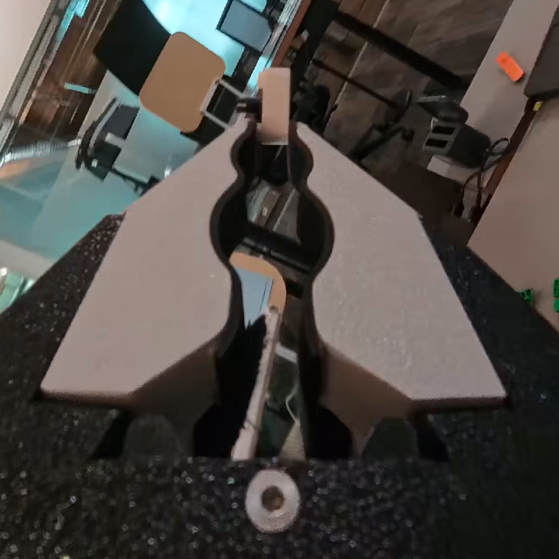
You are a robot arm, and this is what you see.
what depth is the point at (188, 386) at
(in metres)
Answer: 0.073 meters.
Using depth, how far is the point at (413, 26) from the point at (118, 400), in metres?
Answer: 3.422 meters.
I'd like the distance from the camera to the point at (123, 503). (in metres)
Answer: 0.056 meters.
From the camera's point of view, which is nearer: the point at (413, 26) or the point at (314, 482)?
Answer: The point at (314, 482).
What depth does the camera see the point at (118, 400) at, in metres?
Answer: 0.068 meters.
Give me the depth of the point at (450, 310). (in metres)
Answer: 0.080 meters.
